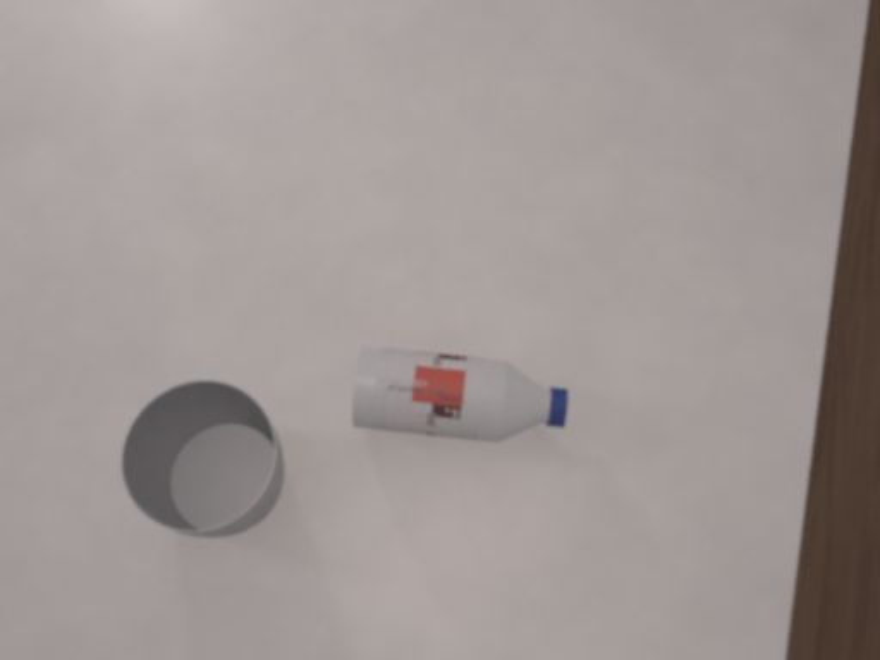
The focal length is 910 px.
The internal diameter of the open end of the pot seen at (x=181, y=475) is 10.4 cm.
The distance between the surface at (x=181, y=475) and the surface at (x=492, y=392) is 25.2 cm.
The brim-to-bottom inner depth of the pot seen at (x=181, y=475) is 8.7 cm.
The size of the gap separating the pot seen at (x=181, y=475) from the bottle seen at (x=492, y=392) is 5.6 cm.
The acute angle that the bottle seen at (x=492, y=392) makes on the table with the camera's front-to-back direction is 84 degrees.
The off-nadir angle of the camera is 20 degrees.
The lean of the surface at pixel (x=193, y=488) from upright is 90 degrees.
